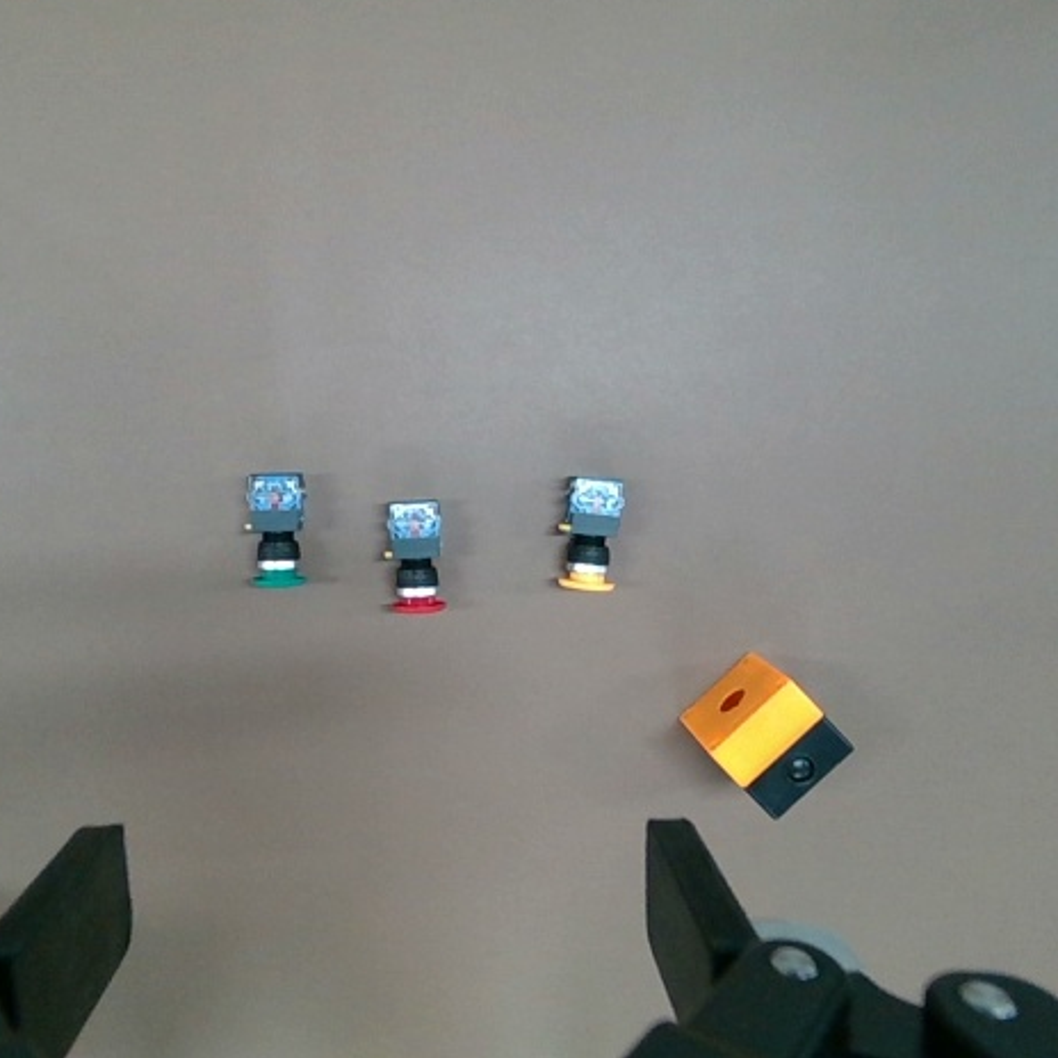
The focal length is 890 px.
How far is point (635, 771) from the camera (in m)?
0.65
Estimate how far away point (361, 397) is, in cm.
61.4
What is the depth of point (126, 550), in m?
0.62
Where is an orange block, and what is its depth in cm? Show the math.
Location: (755, 712)
Edges: (712, 753), (790, 680)
Size in the image = √((790 − 712)² + (753 − 680)²) = 107 px
Actual size ≈ 6.9 cm
Depth = focal length × actual size / size in the image = 890 × 6.9 / 107 = 57.4 cm
